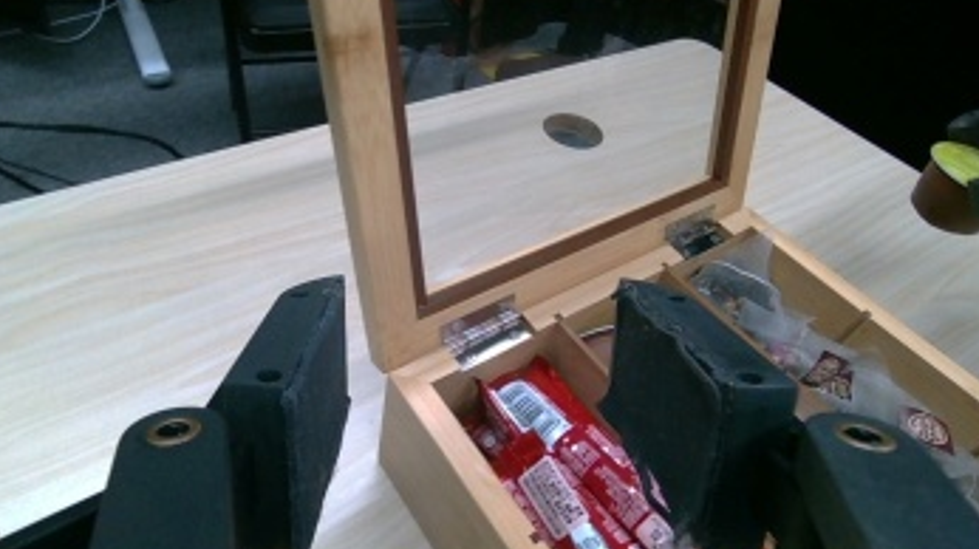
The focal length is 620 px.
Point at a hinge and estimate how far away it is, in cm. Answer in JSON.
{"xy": [485, 332], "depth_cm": 25.6}
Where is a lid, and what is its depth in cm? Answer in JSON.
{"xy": [561, 159], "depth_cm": 25.9}
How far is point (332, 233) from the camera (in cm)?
39.1
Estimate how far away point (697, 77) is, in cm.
28.7
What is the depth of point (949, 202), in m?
0.311
